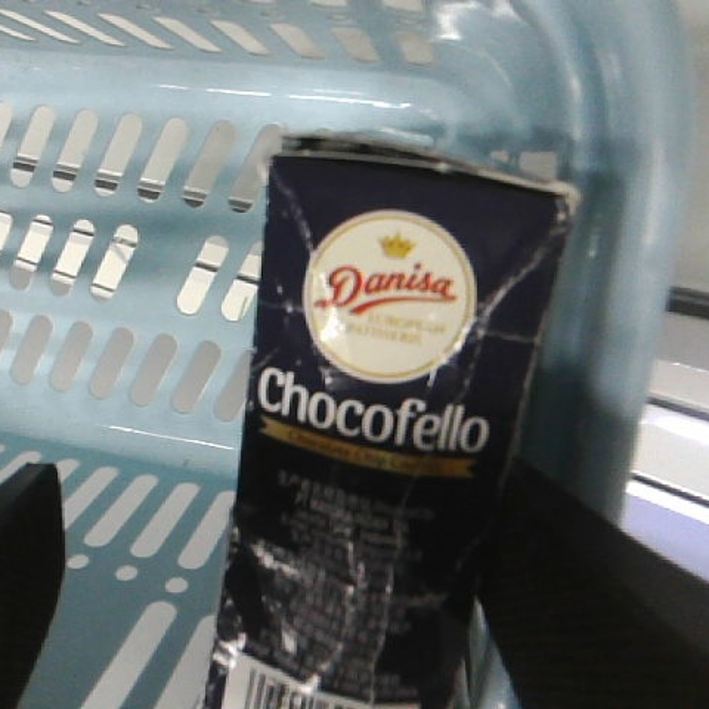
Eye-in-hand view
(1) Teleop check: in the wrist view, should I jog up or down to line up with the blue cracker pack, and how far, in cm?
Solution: 4.6 up
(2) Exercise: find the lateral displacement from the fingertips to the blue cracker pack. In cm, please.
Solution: 1.9 right
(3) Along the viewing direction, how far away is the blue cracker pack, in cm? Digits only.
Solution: 9.4
